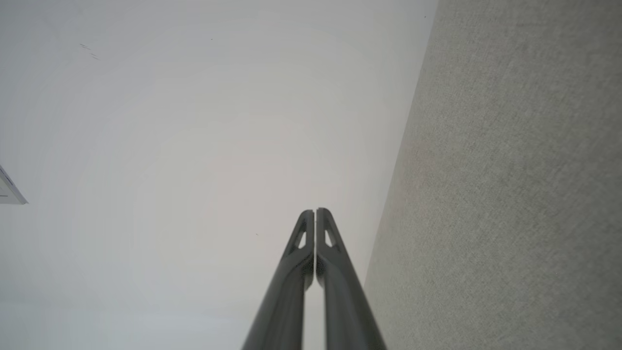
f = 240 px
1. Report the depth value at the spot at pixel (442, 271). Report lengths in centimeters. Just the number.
24.5
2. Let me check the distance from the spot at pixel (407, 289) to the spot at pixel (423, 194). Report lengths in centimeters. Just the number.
14.6
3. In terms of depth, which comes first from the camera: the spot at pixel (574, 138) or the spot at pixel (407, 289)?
spot at pixel (574, 138)
